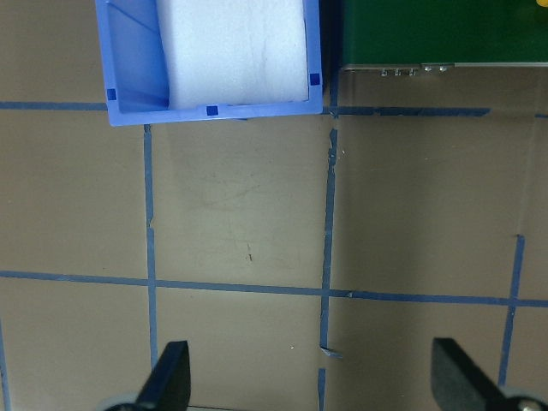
Give the depth of point (407,310) relative to the camera. A rough figure will do. -> 53 centimetres or so.
At what distance from the camera does point (462,245) appear? A rough figure will do. -> Looks like 50 centimetres.
Can you tell how far point (530,174) is from the camera? A rough figure will do. -> Roughly 48 centimetres from the viewpoint.
what is distance between point (462,245) and point (62,291)
A rough figure will do. -> Estimated: 55 centimetres.
Is point (437,16) nearer to the camera than point (168,361), or the other way round? -> Pretty sure it's point (168,361).
What depth would a depth sensor at the camera report for point (199,20)? A rough figure will do. -> 45 centimetres from the camera.
What is the Euclidean distance between point (530,174) and point (407,310)? A rough figure will do. -> Best guess: 23 centimetres.
